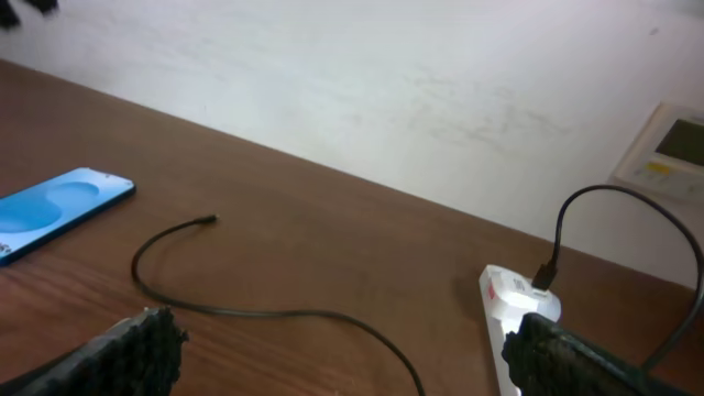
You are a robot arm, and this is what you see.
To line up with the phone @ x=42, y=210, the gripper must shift left.
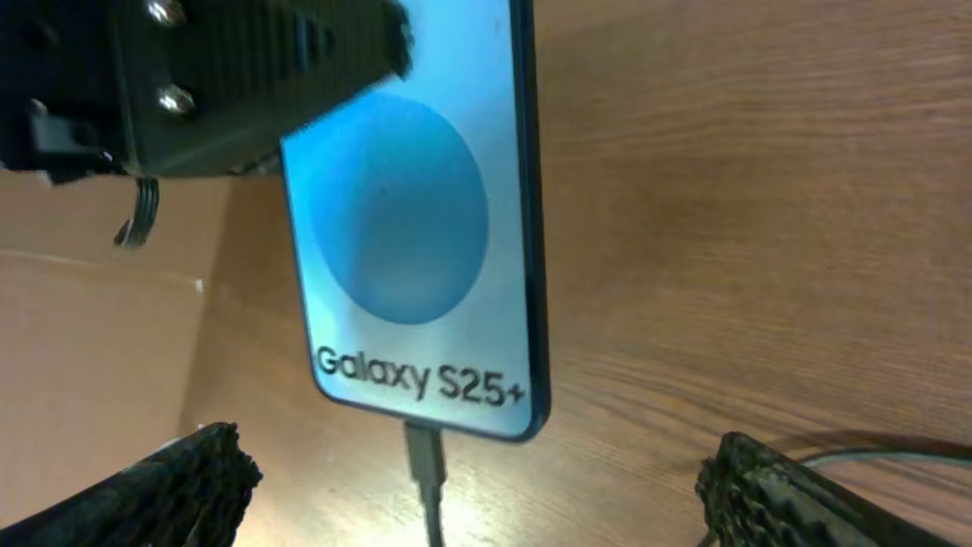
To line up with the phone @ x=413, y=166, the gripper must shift left.
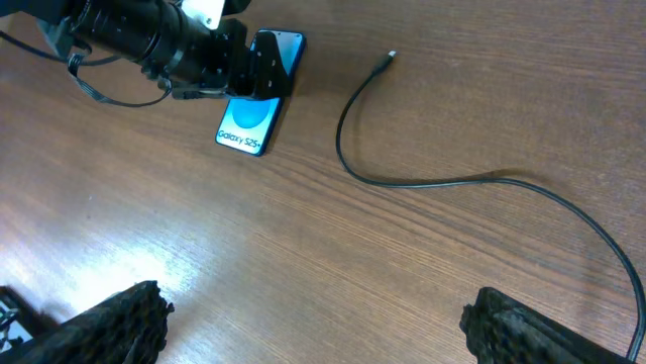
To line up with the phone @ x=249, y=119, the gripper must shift left.
